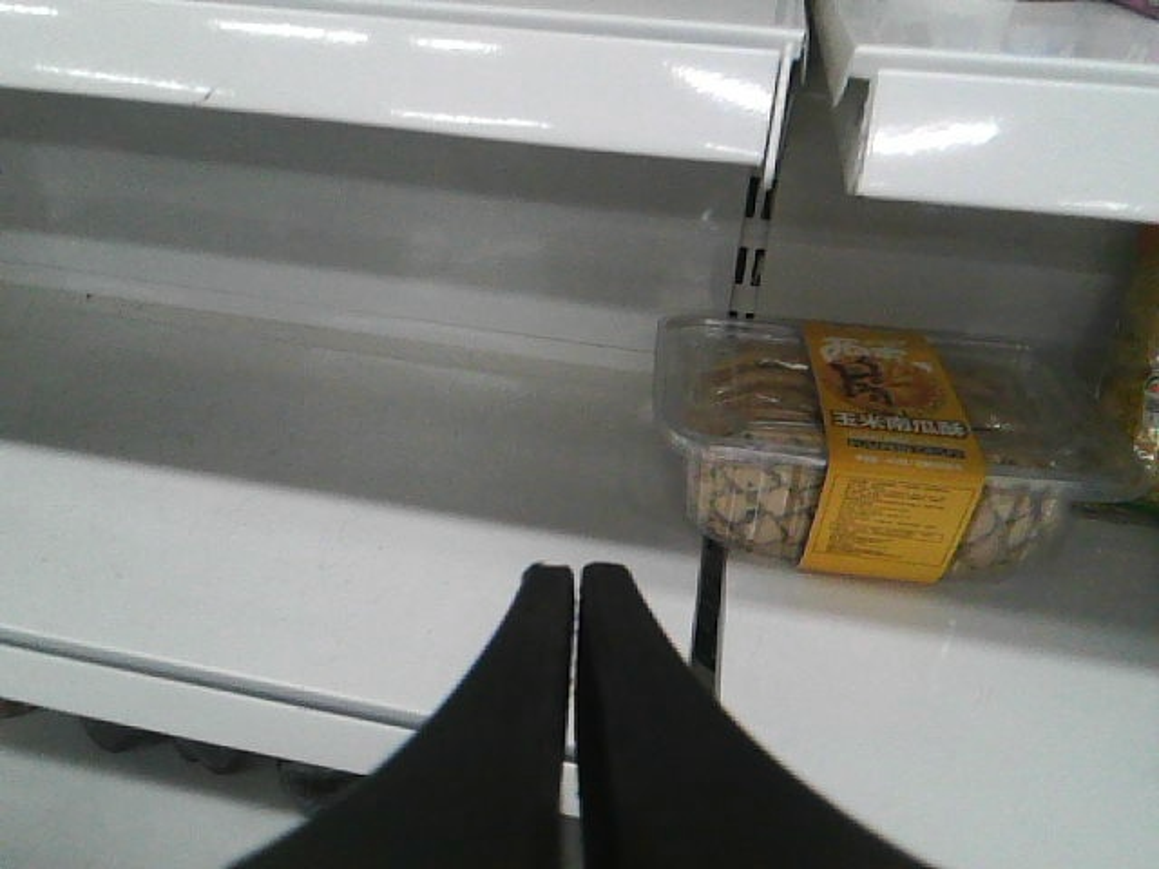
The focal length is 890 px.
Is the yellow label's width under 4.1 centimetres?
a: Yes b: No
Answer: b
